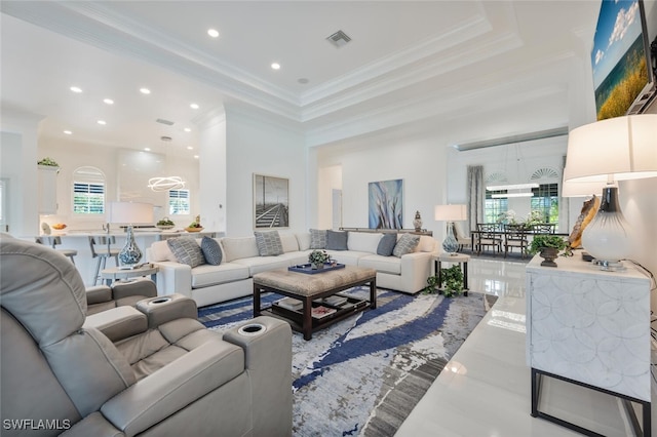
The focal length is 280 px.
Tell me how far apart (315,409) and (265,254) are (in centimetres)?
309

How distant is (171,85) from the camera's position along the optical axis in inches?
171

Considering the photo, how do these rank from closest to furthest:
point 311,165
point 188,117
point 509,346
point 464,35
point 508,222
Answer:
1. point 509,346
2. point 464,35
3. point 188,117
4. point 311,165
5. point 508,222

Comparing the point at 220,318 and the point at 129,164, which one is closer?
the point at 220,318

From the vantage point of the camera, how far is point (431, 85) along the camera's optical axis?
4520 mm

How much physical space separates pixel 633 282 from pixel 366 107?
477 centimetres

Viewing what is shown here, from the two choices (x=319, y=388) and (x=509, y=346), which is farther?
(x=509, y=346)

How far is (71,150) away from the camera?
7324 millimetres

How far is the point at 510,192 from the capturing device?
9242 mm

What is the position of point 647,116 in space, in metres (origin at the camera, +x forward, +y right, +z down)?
(1.23, 1.41, -0.45)

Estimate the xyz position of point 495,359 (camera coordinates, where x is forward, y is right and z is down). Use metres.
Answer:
(2.15, 1.28, 1.09)

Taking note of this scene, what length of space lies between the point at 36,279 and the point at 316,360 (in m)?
1.84

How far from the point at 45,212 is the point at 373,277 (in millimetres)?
7668

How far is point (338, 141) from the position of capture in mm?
6445

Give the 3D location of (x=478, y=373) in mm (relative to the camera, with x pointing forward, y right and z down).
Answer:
(1958, 1054, 1090)

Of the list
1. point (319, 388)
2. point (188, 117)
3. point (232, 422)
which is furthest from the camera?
point (188, 117)

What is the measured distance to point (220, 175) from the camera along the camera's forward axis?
5.50 m

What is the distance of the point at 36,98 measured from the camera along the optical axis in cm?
486

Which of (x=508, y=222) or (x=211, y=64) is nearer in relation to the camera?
(x=211, y=64)

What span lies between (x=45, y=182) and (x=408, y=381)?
27.5 feet

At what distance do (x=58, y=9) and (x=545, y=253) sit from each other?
501cm

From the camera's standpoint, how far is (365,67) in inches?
178

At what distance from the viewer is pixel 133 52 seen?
144 inches
